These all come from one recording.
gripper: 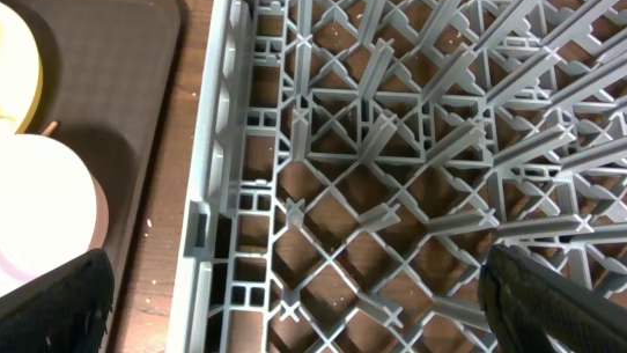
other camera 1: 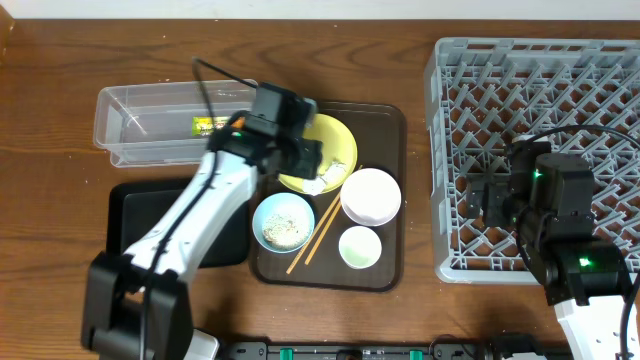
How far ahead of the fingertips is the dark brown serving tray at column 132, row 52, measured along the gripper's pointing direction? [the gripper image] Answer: 27.0cm
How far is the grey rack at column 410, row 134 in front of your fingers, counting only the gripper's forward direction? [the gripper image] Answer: 20.5cm
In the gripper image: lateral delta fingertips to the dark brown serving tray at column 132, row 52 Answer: left 14.5cm
